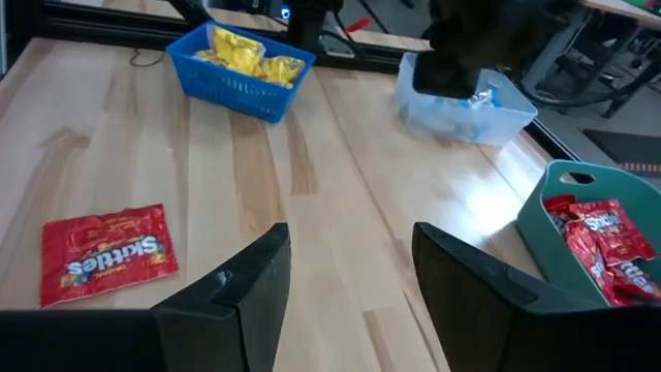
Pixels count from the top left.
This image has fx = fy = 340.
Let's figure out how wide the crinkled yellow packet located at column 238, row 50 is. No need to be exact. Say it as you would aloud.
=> Four centimetres
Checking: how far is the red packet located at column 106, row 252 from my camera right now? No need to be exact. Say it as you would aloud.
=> Twenty-five centimetres
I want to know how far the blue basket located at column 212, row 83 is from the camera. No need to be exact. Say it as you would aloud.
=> Thirty-nine centimetres
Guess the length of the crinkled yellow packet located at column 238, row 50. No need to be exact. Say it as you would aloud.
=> Six centimetres
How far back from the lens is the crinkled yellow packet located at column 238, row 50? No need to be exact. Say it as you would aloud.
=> Thirty-nine centimetres
